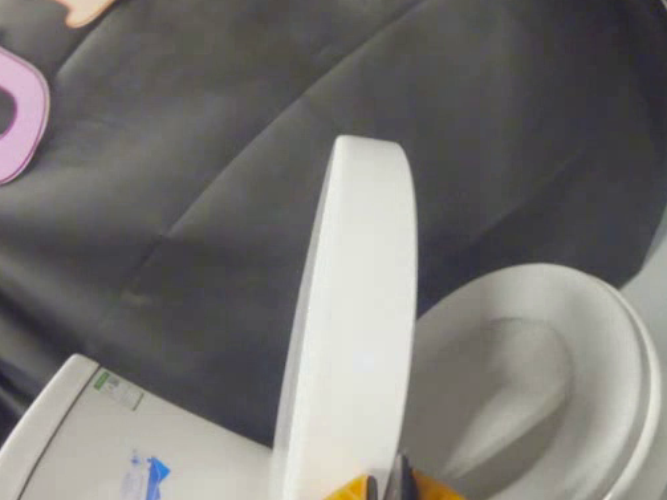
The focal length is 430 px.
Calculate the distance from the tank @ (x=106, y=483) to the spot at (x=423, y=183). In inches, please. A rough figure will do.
22 inches

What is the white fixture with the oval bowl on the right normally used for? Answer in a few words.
Going to the bathroom

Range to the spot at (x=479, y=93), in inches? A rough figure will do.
21 inches

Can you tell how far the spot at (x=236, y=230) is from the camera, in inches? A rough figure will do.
24 inches

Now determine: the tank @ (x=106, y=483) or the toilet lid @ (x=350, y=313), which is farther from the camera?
the tank

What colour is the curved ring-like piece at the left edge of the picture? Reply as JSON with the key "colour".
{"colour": "pink"}

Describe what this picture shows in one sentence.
A close view from above of a white toilet with its lid raised and its tank at the lower left, against a dark, creased sheet, with orange gripper tips at the bottom edge.

